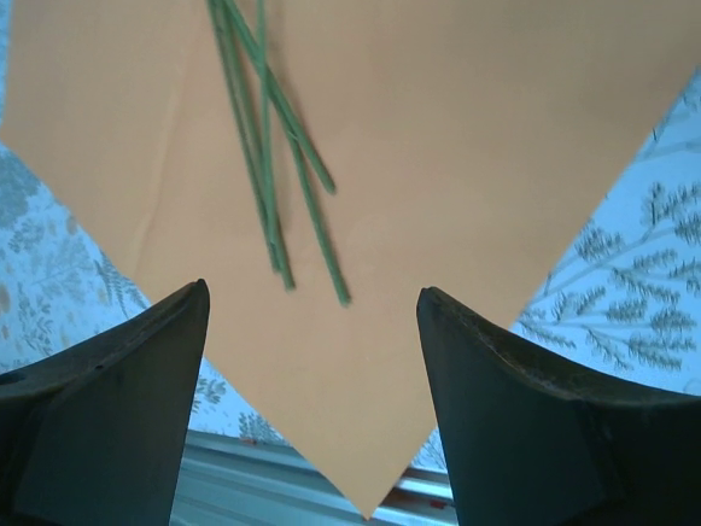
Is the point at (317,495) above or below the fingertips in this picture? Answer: The point at (317,495) appears below the fingertips in the picture.
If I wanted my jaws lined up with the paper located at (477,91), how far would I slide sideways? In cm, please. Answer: About 8.0 cm to the right, I think.
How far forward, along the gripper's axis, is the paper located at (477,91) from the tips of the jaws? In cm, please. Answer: Around 12.3 cm to go.
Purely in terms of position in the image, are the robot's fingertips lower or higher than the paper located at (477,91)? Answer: The robot's fingertips are lower in the image.
